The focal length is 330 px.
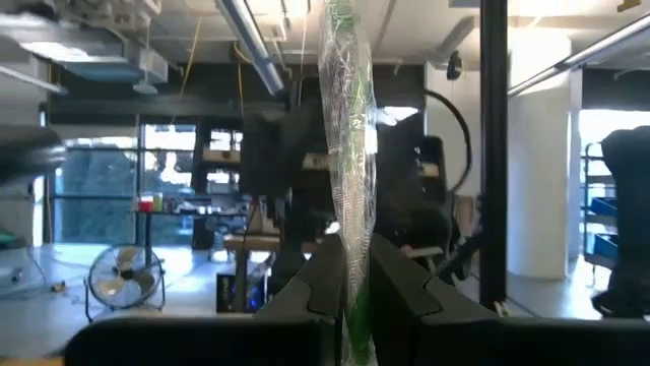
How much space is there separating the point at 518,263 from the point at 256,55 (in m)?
3.825

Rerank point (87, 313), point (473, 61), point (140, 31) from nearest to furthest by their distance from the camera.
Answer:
point (87, 313) → point (140, 31) → point (473, 61)

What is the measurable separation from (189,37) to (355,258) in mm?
4806

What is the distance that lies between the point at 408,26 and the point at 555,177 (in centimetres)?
248.5

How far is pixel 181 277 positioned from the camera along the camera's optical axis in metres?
3.887

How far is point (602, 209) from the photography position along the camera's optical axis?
3621mm

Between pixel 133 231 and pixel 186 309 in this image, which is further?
pixel 133 231

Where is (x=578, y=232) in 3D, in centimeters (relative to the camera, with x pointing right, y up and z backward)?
(302.0, -55.5, -391.1)

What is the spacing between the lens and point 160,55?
4523mm

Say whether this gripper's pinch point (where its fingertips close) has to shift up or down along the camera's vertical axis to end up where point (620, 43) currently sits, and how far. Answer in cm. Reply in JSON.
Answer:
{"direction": "up", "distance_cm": 125.9}

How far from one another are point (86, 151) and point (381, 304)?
18.645 ft

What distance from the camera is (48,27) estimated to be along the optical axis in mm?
3538

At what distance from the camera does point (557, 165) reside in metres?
3.856

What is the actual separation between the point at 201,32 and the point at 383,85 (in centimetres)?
252.2

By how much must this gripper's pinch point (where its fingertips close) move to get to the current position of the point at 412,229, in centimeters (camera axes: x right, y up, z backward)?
(49.4, -23.4, -182.5)

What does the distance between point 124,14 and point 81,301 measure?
286.0cm

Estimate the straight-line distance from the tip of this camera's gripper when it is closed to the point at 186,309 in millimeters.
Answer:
3345

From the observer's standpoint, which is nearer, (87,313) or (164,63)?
(87,313)

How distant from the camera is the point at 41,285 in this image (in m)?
3.396

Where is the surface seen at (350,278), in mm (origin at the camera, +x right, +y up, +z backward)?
(6, -25, -89)

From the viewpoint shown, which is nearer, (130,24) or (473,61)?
(130,24)

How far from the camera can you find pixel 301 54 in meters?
4.452

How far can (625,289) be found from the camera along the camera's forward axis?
1.846ft

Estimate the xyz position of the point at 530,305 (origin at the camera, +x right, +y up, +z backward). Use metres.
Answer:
(1.942, -1.138, -3.108)

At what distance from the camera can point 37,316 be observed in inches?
109.27

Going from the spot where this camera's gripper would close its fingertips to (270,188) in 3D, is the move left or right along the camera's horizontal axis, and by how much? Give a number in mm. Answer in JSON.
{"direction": "left", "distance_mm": 49}

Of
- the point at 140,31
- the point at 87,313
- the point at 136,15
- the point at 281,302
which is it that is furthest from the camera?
the point at 140,31
